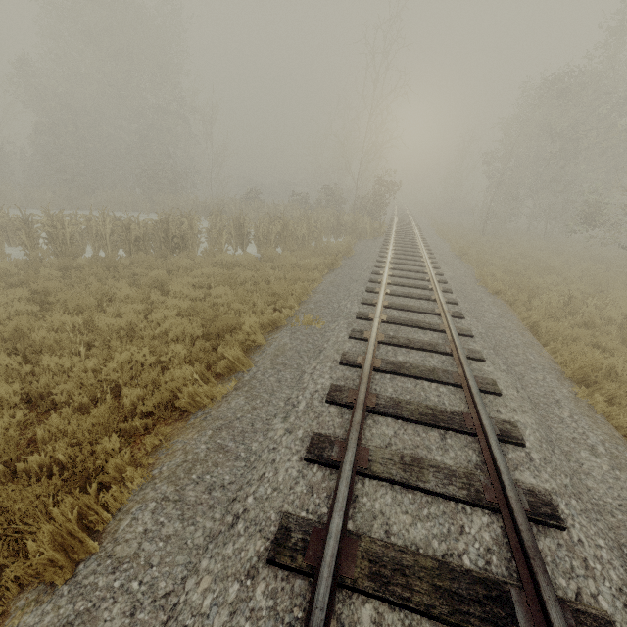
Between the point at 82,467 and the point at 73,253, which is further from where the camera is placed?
the point at 73,253

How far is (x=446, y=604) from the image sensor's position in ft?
7.41

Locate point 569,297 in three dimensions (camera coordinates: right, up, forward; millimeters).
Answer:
(8146, 514, 9969)

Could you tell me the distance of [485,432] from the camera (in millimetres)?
3709

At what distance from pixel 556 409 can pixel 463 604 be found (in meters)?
3.68

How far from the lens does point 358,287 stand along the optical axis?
940cm

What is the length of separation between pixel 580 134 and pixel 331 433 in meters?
26.2

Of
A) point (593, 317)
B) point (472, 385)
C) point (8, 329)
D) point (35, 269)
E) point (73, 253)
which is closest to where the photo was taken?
point (472, 385)

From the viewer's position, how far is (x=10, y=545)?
2799mm

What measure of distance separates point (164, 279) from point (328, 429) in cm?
771

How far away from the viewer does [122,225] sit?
1219 centimetres

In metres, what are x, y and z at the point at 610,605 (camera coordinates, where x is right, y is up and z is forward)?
(2.24, -2.21, 2.37)

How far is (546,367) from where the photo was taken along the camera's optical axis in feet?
19.6

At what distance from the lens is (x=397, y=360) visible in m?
5.54

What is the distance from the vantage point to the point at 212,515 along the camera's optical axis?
295 centimetres

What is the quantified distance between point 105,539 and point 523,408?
17.2 feet

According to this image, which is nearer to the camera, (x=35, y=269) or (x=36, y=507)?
(x=36, y=507)

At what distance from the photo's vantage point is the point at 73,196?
88.3ft

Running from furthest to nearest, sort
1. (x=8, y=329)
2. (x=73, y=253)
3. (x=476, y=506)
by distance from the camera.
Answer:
(x=73, y=253)
(x=8, y=329)
(x=476, y=506)

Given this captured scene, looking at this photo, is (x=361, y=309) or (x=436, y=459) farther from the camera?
(x=361, y=309)

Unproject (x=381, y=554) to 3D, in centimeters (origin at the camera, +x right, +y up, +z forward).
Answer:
(55, -195, 254)
